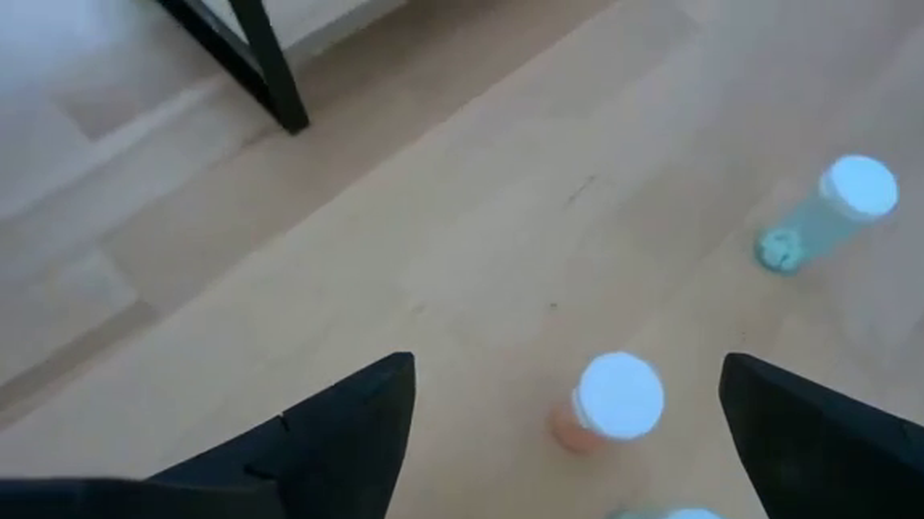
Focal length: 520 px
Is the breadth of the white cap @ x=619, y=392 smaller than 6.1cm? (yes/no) yes
